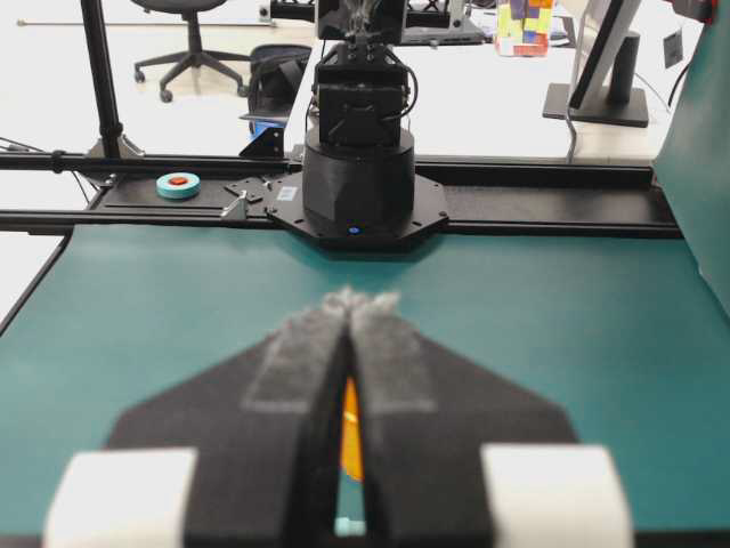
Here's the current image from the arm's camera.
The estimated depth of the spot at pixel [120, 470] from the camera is 7.9 cm.
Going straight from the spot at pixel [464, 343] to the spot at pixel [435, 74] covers 91.4 cm.
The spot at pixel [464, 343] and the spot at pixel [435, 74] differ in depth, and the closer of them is the spot at pixel [464, 343].
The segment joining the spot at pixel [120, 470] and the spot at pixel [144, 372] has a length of 54.6 cm.
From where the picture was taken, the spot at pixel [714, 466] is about 52.7 cm away.
